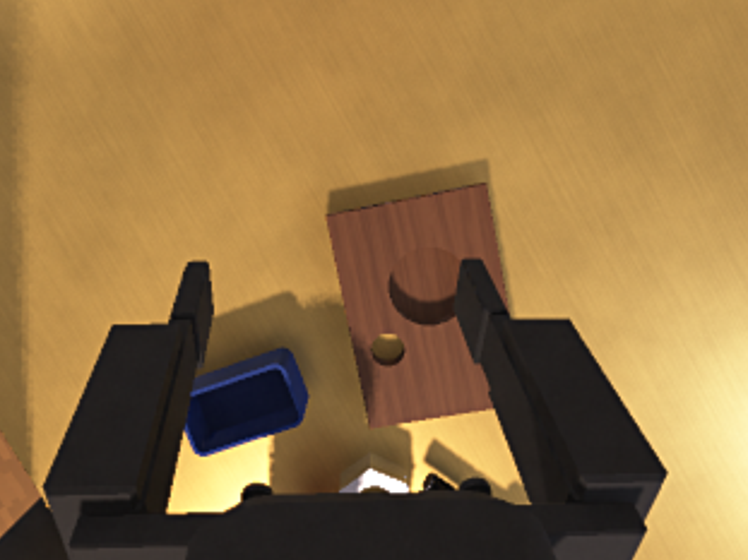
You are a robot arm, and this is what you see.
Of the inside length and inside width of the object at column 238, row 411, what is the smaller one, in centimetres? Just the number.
3

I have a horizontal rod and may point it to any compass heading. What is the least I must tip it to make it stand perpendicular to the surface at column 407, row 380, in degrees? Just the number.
90

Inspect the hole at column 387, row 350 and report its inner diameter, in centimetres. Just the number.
2

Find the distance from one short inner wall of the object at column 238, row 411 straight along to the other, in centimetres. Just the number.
6

